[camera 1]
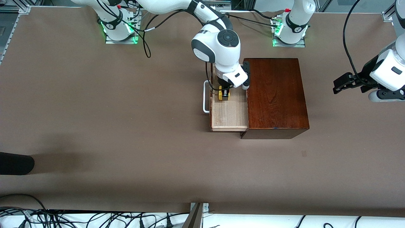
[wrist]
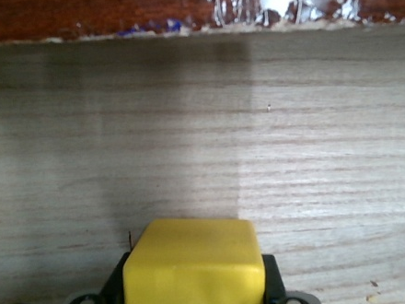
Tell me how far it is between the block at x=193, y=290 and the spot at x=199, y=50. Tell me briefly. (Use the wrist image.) About 4.2 in.
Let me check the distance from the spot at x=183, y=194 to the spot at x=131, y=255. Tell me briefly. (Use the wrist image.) Somewhere around 2.1 in.
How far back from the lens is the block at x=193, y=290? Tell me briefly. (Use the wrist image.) 5.0 in, roughly.
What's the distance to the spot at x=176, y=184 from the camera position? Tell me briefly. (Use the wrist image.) About 7.1 in.
